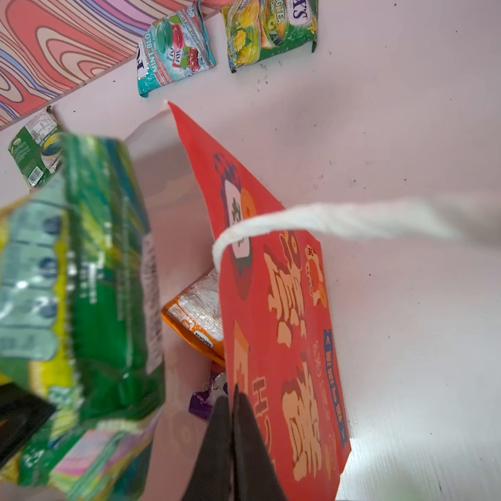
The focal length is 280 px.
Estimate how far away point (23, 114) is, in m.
0.72
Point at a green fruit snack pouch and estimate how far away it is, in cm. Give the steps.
Position in the image: (175, 54)
Edges: (137, 63), (206, 33)
Apparent size = sqrt((206 - 137)**2 + (63 - 33)**2) = 75 px
True size ~ 13.3 cm
Depth = focal length * true size / apparent size = 280 * 13.3 / 75 = 49.7 cm
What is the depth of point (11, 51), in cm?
58.1
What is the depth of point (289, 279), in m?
0.17
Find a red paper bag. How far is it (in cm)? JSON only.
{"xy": [272, 287], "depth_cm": 13.9}
